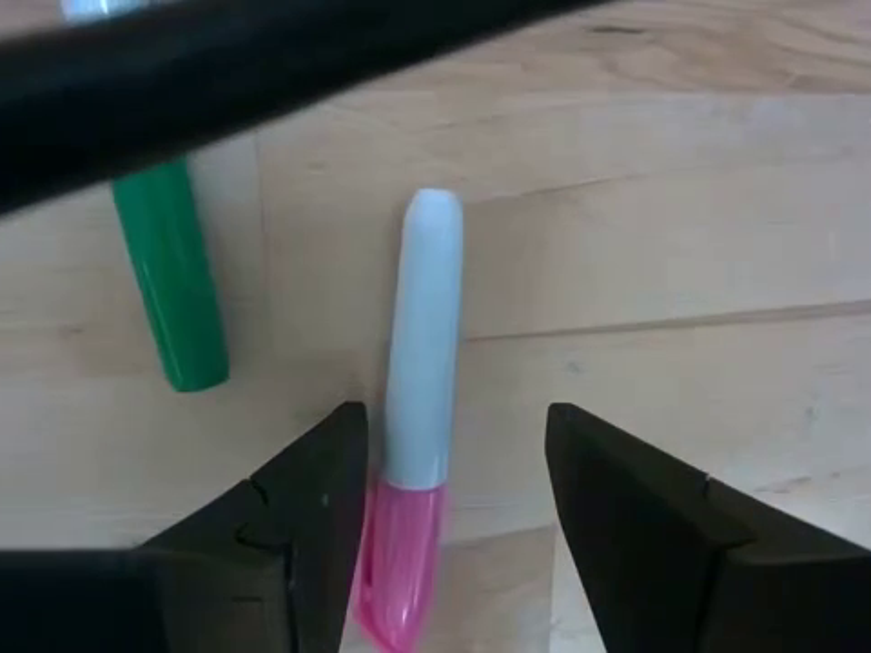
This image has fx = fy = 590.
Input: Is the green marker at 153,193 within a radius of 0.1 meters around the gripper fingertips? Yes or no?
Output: yes
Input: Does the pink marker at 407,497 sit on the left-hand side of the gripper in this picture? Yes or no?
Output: yes
